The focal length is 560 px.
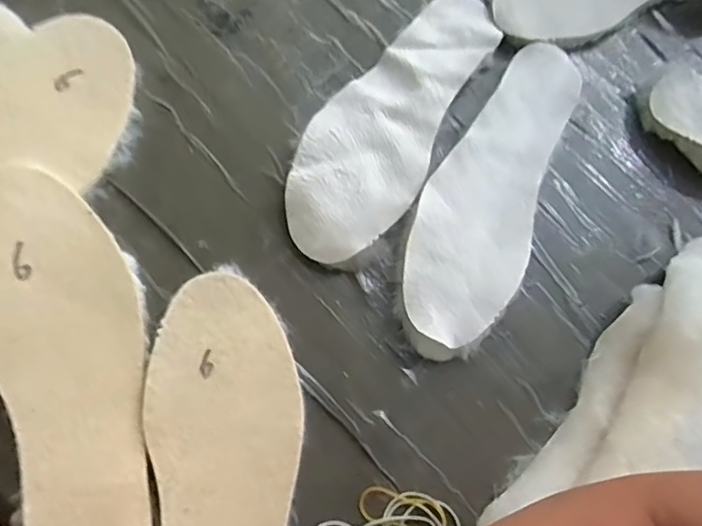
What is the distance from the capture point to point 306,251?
0.399 m

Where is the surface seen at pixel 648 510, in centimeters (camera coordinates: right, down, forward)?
(14.1, 11.8, 25.4)

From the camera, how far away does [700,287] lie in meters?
0.384

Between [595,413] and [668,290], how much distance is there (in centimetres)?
10.3

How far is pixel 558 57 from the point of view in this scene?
1.535 ft

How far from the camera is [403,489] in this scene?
365 mm

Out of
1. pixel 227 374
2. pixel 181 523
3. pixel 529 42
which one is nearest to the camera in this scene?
pixel 181 523

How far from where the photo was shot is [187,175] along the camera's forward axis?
1.368 ft

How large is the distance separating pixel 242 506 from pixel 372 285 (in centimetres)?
17.0

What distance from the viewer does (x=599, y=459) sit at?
1.189 ft

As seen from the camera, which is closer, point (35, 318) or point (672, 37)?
point (35, 318)

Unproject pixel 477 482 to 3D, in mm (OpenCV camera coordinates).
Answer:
(87, 151, 370)

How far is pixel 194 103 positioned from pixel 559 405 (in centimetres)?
35.4

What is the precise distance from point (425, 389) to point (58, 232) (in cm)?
26.3

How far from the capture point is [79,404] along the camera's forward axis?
34.1 centimetres

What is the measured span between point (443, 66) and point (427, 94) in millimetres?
32

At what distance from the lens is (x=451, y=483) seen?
1.215 ft

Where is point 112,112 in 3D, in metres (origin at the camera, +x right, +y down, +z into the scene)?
(-0.169, -0.106, 0.408)

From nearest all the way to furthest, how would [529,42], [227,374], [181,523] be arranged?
[181,523], [227,374], [529,42]

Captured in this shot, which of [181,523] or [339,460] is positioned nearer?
[181,523]

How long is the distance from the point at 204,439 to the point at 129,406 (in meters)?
0.051

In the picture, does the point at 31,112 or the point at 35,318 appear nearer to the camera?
the point at 35,318

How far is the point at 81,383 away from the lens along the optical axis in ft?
1.129
